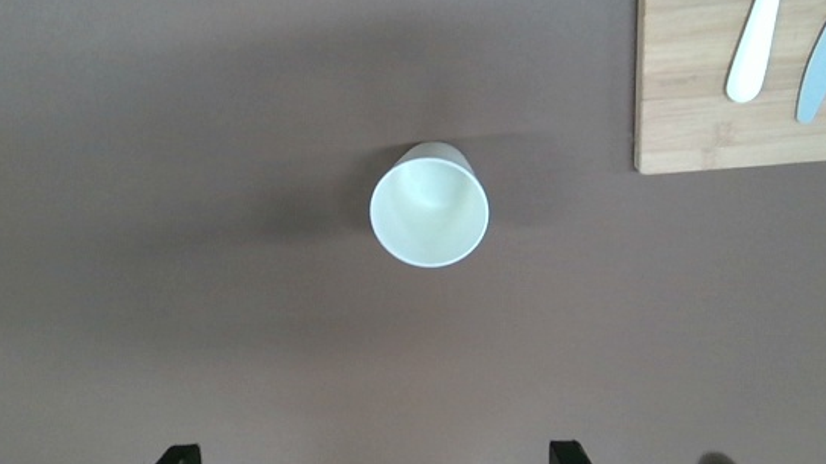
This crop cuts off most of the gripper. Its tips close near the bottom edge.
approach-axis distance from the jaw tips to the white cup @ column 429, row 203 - 299 mm.
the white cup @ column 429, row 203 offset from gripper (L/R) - 26 mm to the right.
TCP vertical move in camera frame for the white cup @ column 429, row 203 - Up.
